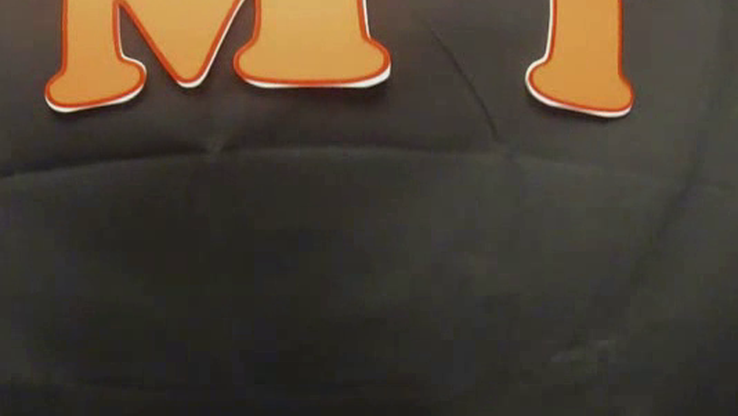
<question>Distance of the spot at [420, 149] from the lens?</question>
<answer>approx. 520 mm</answer>
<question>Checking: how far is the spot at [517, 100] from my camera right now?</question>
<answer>approx. 516 mm</answer>
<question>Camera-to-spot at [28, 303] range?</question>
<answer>approx. 487 mm</answer>
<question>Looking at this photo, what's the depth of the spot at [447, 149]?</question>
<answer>approx. 524 mm</answer>
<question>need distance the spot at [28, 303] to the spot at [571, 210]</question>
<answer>approx. 774 mm</answer>
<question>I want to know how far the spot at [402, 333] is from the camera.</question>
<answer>approx. 573 mm</answer>
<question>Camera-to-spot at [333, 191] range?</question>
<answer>approx. 519 mm</answer>
